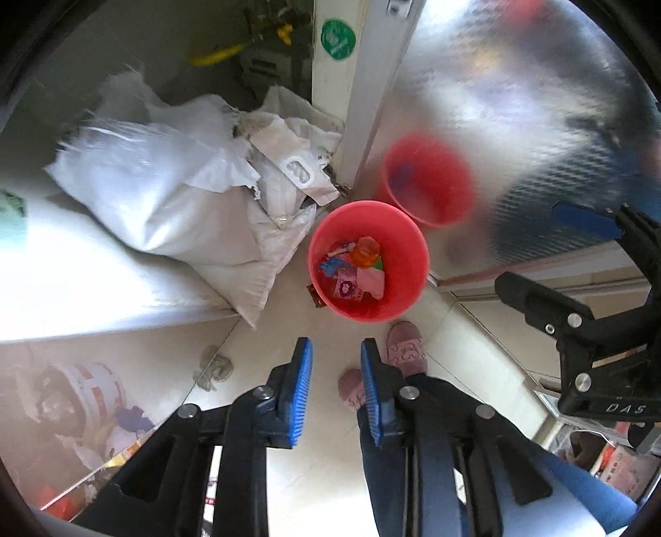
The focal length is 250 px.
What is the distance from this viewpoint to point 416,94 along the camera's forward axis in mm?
203

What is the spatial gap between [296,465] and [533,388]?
907 millimetres

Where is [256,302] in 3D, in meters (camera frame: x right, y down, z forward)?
(-0.167, 0.055, 0.521)

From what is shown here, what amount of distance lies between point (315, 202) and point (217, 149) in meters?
0.329

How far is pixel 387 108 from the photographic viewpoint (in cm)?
24.8

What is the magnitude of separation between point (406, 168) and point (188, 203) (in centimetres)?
30.0

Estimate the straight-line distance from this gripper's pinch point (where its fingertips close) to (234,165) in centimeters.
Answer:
23.7

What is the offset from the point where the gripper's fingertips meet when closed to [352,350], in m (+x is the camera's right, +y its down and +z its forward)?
(0.048, 0.164, 0.537)

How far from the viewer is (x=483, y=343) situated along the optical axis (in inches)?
27.20

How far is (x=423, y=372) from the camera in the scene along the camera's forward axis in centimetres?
60.7

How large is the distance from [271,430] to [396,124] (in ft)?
1.064

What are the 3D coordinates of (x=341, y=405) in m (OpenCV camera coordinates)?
(0.020, 0.363, 0.650)

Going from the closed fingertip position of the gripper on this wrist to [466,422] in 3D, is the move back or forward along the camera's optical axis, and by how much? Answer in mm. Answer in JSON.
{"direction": "back", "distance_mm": 67}

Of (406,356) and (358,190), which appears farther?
(406,356)

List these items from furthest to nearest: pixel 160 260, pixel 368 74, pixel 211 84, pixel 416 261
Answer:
pixel 416 261
pixel 160 260
pixel 211 84
pixel 368 74

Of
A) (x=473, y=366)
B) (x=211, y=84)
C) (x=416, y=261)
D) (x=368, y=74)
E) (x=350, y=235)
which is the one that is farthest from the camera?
(x=473, y=366)

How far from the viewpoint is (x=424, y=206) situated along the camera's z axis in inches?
15.62

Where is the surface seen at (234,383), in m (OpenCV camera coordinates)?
(-0.284, 0.300, 0.630)

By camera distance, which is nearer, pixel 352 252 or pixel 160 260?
pixel 160 260

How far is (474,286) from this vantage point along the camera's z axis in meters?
0.467

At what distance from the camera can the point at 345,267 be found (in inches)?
23.80

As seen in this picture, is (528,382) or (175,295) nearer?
(175,295)

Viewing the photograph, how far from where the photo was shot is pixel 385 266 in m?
0.641

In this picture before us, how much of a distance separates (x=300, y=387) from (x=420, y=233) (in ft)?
1.369

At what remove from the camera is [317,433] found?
2.086 feet

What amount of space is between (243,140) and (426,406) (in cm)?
35.2

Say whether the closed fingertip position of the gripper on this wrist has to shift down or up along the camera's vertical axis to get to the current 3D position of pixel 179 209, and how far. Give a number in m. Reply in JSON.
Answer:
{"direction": "up", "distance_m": 0.114}
